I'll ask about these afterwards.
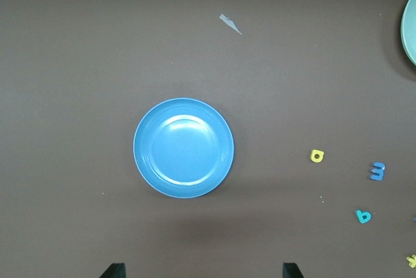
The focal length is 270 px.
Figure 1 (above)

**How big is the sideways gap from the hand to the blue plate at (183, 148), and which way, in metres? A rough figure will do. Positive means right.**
-0.07

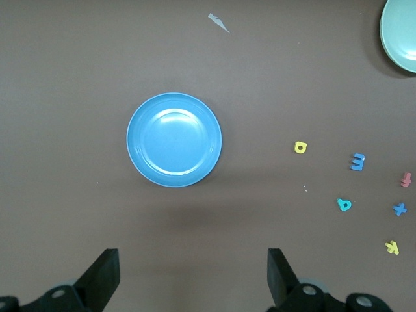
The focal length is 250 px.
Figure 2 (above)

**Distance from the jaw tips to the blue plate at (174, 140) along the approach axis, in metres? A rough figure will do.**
0.38

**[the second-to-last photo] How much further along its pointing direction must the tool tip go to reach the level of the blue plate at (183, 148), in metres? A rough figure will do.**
0.38

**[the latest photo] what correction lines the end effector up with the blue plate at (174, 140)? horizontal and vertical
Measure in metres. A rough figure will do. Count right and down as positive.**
-0.07, -0.07

